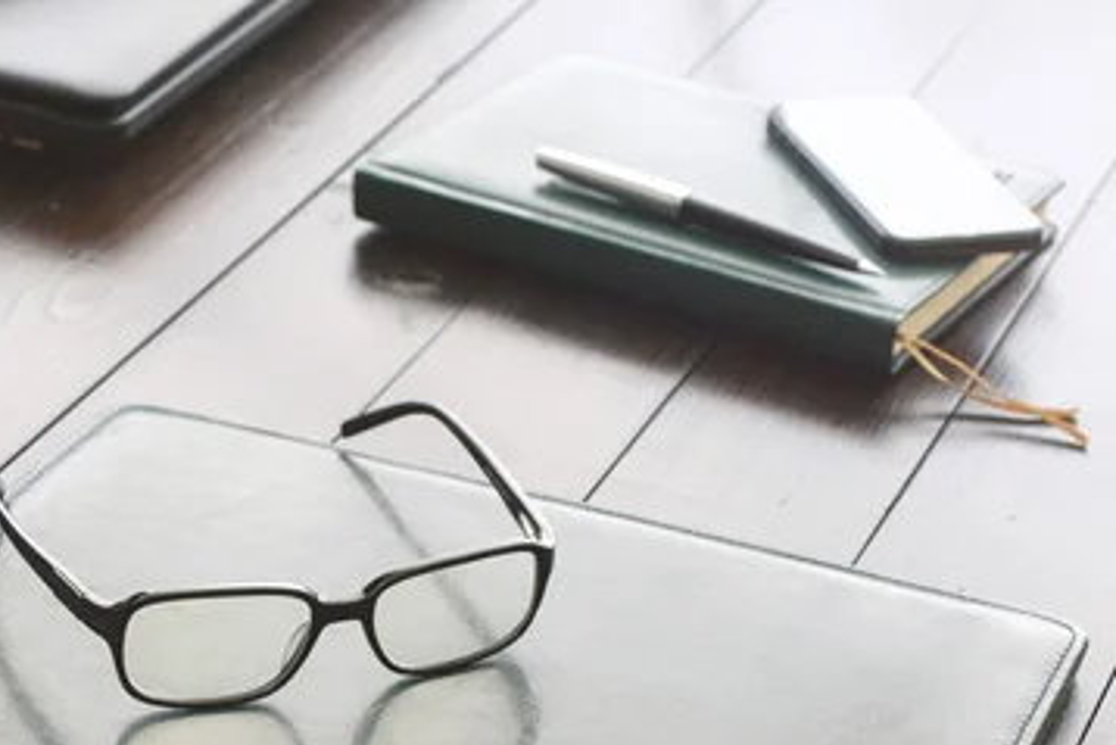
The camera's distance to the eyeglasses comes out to 4 ft.
